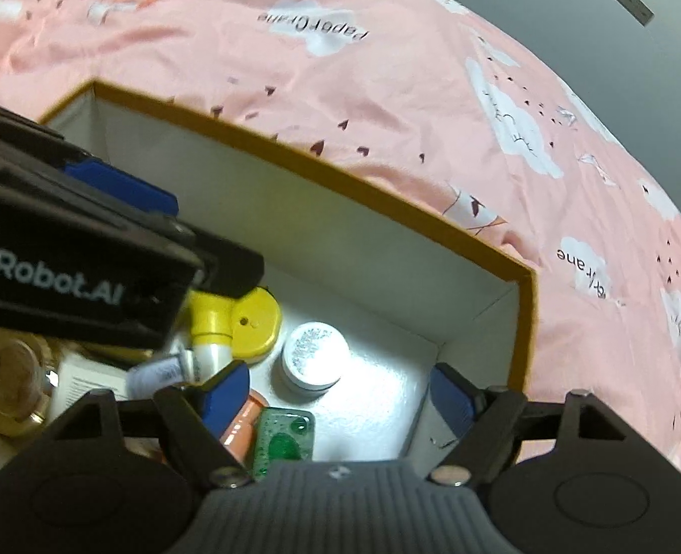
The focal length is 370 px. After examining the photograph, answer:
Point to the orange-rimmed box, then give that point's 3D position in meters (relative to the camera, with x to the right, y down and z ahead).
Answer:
(523, 322), at (0.090, 0.023, 0.171)

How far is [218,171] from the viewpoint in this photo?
0.211 metres

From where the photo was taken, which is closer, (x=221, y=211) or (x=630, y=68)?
(x=221, y=211)

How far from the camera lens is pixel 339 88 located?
1.289 ft

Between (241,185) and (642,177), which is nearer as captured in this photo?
(241,185)

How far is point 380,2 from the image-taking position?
458 millimetres

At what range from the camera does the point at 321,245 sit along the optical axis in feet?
0.764

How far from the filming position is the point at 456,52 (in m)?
0.462

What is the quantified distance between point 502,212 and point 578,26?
1639mm

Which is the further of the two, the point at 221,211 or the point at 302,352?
the point at 221,211

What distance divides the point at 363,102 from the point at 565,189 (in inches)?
14.13

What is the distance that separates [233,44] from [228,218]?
0.957 feet

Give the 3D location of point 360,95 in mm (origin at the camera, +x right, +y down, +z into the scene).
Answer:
(23, -202, 389)

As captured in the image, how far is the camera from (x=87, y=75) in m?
0.265

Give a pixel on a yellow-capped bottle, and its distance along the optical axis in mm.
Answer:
(247, 325), 223 mm

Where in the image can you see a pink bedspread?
(398, 66)

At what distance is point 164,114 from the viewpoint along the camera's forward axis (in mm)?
185

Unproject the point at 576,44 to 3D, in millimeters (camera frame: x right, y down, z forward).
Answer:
(1113, -1099, 1271)

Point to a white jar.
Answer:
(315, 355)

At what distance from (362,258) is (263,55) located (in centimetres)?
32.9

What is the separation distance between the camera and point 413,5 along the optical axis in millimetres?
476
